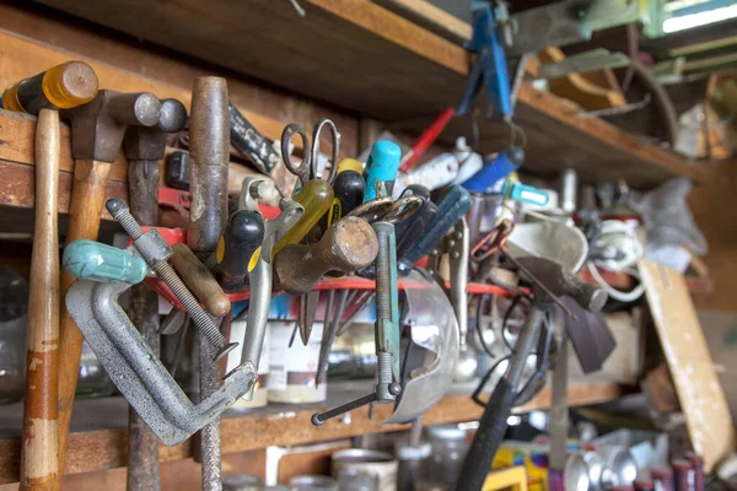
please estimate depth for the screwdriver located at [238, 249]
It's 33.6in away.

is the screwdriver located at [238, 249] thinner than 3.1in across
yes

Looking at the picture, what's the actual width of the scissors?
Just about 2.6in.

